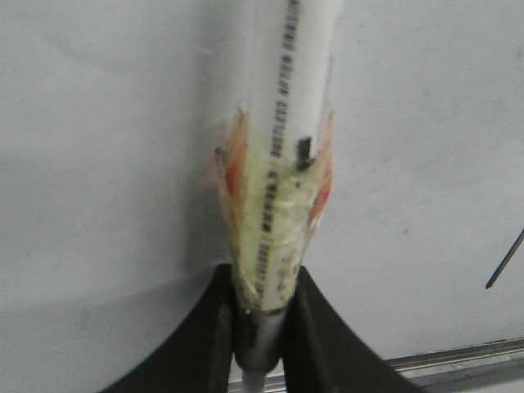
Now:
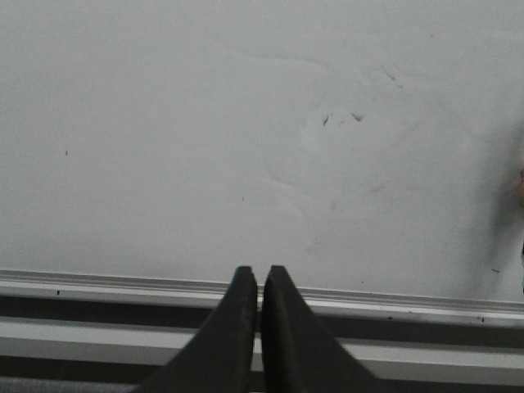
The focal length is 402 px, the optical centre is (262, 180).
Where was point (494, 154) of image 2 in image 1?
[125, 103]
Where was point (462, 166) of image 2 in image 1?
[41, 136]
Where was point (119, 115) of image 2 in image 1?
out of view
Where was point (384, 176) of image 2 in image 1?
out of view
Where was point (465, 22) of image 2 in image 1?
out of view
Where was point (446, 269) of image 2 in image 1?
[95, 359]
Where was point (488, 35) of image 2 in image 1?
out of view
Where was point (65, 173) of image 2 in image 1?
out of view
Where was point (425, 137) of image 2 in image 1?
out of view
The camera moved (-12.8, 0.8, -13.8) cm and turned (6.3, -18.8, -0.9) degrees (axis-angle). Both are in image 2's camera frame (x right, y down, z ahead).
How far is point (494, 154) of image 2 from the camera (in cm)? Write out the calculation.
Match in image 1: (125, 103)
Lens distortion: small
With the camera's turn undone = (125, 103) rotated by (-6.3, 18.8, 0.9) degrees = (264, 150)
Parallax in x = 264 - 494 = -230 px
Pixels from centre = 264 - 262 = 2 px
Depth = (focal length * move right - pixels from centre * move ahead) / parallax = (402 * (-12.8) - 2 * (-13.8)) / (-230) = (-5145.6 - (-27.6)) / (-230) = -5118 / (-230) = 22.3 cm
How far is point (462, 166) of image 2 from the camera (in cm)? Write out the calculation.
Match in image 1: (41, 136)
Lens distortion: small
With the camera's turn undone = (41, 136) rotated by (-6.3, 18.8, 0.9) degrees = (192, 181)
Parallax in x = 192 - 462 = -270 px
Pixels from centre = 192 - 262 = -70 px
Depth = (focal length * move right - pixels from centre * move ahead) / parallax = (402 * (-12.8) - (-70) * (-13.8)) / (-270) = (-5145.6 - 966) / (-270) = -6111.6 / (-270) = 22.6 cm
